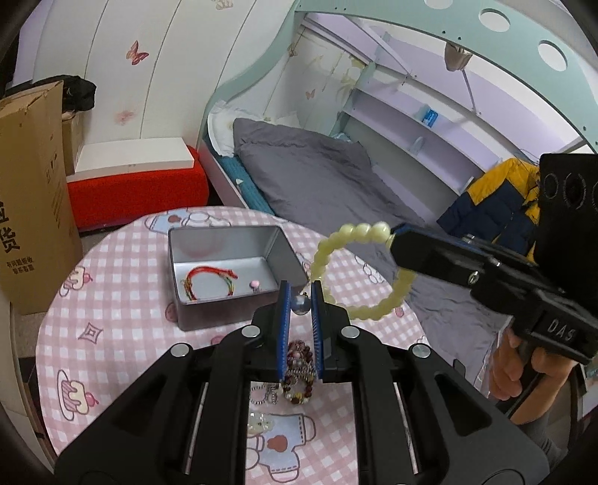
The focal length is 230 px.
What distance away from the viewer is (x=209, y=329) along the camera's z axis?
22.3cm

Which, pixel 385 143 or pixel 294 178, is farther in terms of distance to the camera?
pixel 385 143

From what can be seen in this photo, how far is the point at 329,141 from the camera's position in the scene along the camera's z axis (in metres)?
1.46

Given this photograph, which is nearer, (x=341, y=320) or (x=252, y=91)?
(x=341, y=320)

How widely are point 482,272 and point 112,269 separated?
33.4 centimetres

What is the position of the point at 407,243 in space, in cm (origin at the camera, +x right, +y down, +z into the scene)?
(4.5, 0.6, 9.1)

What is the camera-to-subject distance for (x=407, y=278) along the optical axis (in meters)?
0.10

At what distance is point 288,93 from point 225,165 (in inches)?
29.64

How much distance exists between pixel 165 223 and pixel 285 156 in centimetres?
93.3

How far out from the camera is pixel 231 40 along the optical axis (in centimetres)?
89.5

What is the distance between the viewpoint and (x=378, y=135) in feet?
5.48

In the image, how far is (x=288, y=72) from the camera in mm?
1257

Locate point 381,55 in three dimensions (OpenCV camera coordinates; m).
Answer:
(0.665, -1.445, 1.423)

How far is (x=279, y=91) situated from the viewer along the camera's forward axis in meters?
1.33

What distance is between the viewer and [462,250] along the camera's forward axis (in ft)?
0.27

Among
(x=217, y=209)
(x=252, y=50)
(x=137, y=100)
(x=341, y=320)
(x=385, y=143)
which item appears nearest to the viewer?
(x=341, y=320)

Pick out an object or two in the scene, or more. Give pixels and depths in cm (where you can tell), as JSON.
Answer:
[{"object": "open silver tin", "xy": [179, 257], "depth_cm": 25.5}, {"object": "small blue-grey bead", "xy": [301, 305], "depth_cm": 12.0}, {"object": "red string bracelet", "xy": [209, 285]}, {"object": "pink checked cloth", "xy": [112, 317], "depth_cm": 17.2}]

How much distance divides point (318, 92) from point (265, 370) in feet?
5.93
